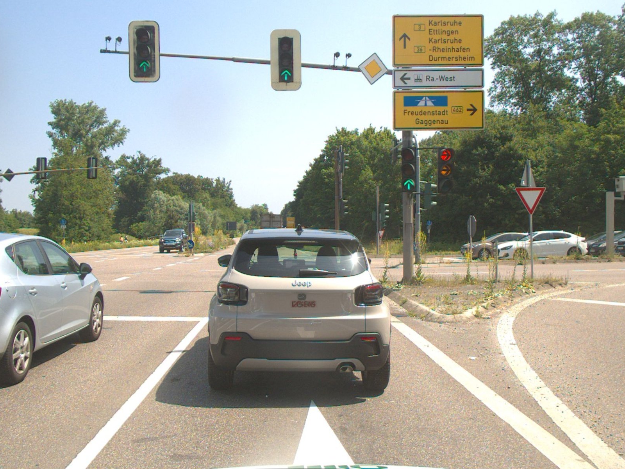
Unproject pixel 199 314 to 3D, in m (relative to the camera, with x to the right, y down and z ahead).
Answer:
(-2.08, 1.41, 11.58)

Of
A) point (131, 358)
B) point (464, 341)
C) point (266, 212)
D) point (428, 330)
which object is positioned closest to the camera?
point (131, 358)

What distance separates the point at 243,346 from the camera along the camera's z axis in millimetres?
5521

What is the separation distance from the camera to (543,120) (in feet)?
194

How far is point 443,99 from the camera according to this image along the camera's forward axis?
1661 centimetres

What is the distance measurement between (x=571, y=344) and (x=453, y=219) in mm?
48872

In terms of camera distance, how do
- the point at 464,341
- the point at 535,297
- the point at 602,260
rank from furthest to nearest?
the point at 602,260 → the point at 535,297 → the point at 464,341

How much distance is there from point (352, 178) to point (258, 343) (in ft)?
216

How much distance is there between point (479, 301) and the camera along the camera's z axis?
12.7 metres

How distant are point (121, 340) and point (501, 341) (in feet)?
17.6

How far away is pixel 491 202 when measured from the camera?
53860 millimetres

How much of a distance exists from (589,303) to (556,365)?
6.91 metres

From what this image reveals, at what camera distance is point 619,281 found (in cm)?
1877

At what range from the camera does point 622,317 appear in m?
11.6

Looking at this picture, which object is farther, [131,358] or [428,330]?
[428,330]

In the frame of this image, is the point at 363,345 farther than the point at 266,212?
No

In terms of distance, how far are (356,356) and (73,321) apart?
382cm

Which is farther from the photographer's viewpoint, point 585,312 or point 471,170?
point 471,170

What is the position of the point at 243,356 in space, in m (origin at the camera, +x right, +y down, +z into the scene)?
(-0.60, 1.01, 5.51)

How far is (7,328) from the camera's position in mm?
5901

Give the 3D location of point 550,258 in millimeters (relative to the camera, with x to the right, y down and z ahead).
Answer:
(10645, 1042, 28328)

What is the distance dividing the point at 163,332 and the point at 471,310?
17.9ft

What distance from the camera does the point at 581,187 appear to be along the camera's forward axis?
5239cm
